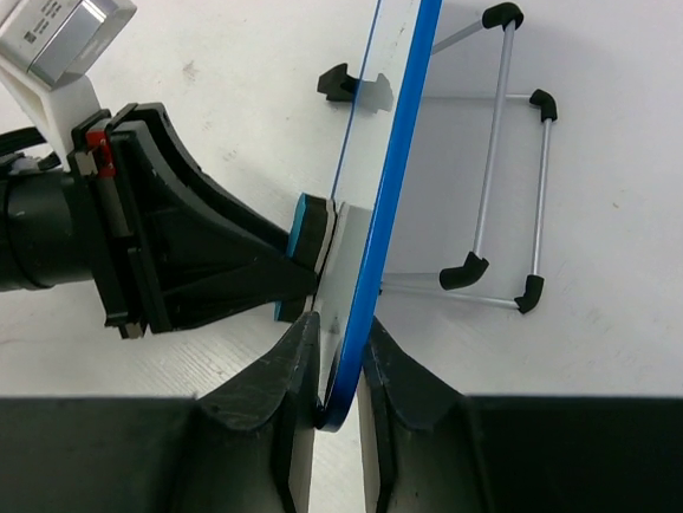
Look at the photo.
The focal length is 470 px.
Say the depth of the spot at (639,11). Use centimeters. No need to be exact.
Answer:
Roughly 34 cm.
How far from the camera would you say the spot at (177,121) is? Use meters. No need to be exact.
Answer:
Roughly 0.40 m.
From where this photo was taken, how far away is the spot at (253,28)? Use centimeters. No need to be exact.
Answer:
Roughly 40 cm.
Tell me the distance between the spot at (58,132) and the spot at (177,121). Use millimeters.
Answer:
Roughly 233 mm.
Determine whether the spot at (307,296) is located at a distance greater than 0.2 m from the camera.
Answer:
Yes.
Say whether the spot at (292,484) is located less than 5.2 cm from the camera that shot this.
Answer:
No.
